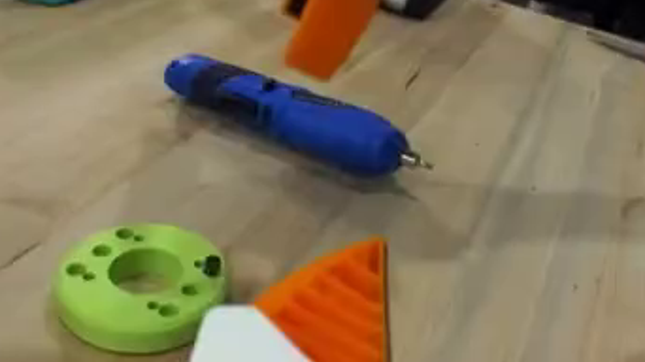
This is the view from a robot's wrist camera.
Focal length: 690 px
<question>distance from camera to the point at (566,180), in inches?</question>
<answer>22.1in.</answer>
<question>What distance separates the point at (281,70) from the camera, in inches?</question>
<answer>26.2in.</answer>
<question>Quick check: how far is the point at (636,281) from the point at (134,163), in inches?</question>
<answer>14.1in.</answer>
